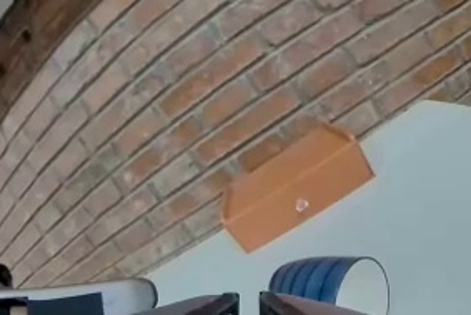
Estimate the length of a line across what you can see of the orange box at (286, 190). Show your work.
Real size ≈ 23.6 cm
Endpoints: (228, 229), (359, 144)
Apparent size = sqrt((359 - 228)^2 + (229 - 144)^2) = 156 px
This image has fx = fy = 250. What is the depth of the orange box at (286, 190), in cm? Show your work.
Distance = focal length * real size / apparent size = 250 * 23.6 / 156 = 37.8 cm
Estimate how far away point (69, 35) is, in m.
0.423
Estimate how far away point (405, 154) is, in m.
0.353
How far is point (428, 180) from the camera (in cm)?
27.9
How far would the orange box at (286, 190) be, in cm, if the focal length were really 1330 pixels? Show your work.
Distance = focal length * real size / apparent size = 1330 * 23.6 / 156 = 201.2 cm
